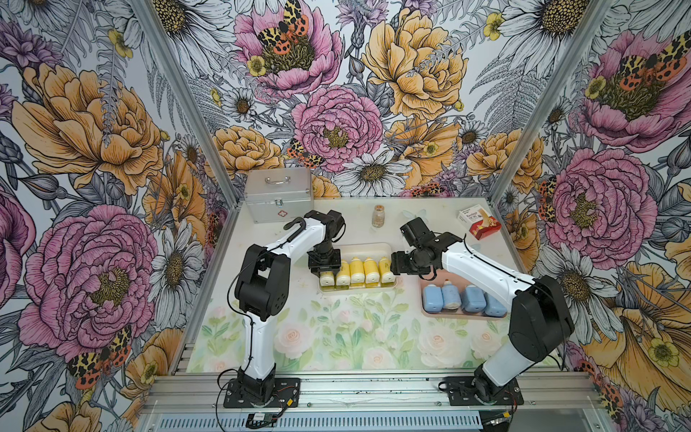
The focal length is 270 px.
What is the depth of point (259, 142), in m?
1.055
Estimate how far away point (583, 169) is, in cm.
79.0
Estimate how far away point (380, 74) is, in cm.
87.4
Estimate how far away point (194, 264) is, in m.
0.968
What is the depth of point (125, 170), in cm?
67.6
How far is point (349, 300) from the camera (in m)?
0.935
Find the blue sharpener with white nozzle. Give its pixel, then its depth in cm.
(451, 297), 84.6 cm
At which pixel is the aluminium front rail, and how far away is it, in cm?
(164, 394), 78.2 cm
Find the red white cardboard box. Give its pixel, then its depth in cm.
(482, 225), 109.4 cm
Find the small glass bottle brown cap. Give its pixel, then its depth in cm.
(378, 220), 111.8 cm
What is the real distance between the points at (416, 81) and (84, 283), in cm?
101.6
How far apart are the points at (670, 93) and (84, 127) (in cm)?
123.5
